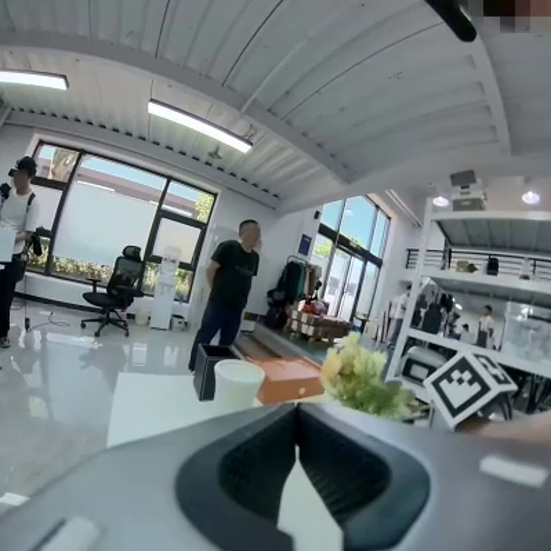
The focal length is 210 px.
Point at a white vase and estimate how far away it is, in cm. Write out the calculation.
Location: (238, 379)
Edges: (216, 386), (259, 387)
Span in the image = sqrt((259 - 216)^2 + (387 - 386)^2) = 43 px
Actual span ≈ 4.9 cm
Distance from the camera = focal length * actual span / span in the image = 210 * 4.9 / 43 = 23.9 cm
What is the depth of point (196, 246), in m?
3.60
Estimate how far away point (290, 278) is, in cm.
409.7
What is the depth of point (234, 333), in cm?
196.7
